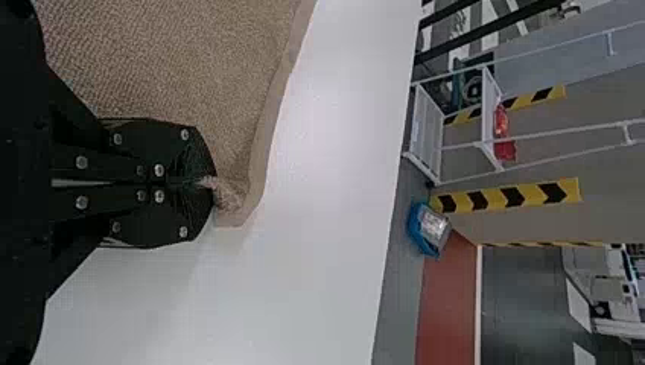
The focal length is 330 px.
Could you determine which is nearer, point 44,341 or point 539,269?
point 44,341

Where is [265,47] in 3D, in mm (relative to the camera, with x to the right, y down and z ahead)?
(-49, -105, 260)

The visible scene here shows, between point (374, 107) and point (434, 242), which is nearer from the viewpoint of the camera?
point (374, 107)

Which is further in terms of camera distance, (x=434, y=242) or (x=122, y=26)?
(x=434, y=242)

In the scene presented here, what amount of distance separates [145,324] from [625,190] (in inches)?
78.86

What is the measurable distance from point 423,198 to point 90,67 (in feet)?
6.92

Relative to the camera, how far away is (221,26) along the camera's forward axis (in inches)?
9.19

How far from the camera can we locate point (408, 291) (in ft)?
6.11

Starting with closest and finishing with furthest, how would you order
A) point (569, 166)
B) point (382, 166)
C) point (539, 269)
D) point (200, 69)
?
point (200, 69) → point (382, 166) → point (569, 166) → point (539, 269)

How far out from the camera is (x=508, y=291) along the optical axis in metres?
3.12

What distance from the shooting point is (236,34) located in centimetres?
24.2

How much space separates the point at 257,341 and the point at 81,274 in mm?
112

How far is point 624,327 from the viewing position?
6523 millimetres

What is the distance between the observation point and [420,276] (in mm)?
1981

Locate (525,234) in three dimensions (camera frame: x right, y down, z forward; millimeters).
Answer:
(1332, 363, 2205)

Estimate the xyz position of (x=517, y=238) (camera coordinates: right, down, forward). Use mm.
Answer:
(1319, 395, 2271)

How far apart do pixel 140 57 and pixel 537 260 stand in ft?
16.09

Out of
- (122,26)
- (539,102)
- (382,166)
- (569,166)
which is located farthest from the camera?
(539,102)

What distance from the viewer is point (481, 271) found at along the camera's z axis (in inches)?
105.83

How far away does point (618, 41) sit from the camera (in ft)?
5.75

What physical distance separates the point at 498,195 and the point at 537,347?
2.70 meters

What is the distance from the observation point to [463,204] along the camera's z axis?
203.7cm

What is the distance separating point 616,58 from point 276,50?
88.42 inches
